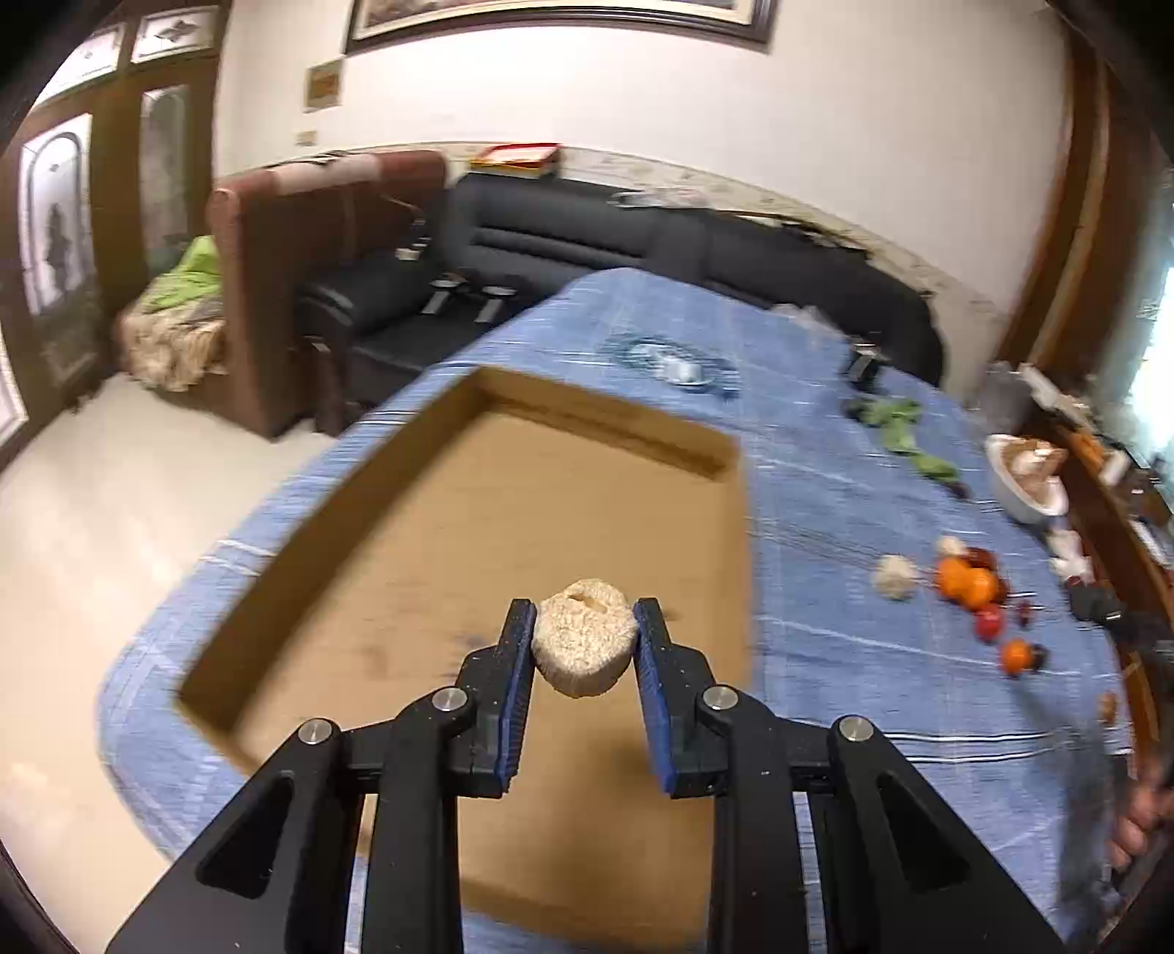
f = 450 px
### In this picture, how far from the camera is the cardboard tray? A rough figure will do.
0.33 meters

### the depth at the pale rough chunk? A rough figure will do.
0.10 meters

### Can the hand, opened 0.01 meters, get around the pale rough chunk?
no

